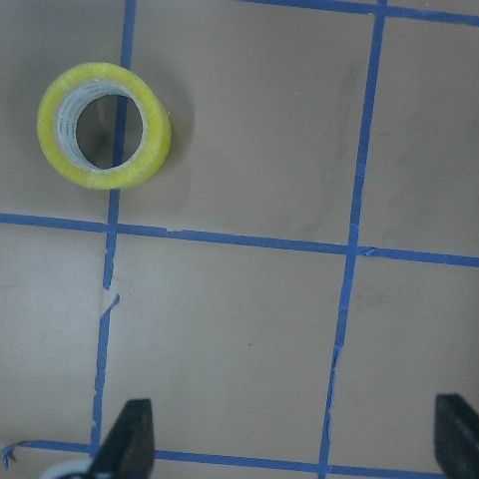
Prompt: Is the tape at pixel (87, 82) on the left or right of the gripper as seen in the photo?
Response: left

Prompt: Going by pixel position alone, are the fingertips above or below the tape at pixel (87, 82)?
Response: below

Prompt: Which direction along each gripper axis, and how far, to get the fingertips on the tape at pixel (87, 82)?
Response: left: 6.5 inches; up: 6.8 inches; forward: 10.7 inches

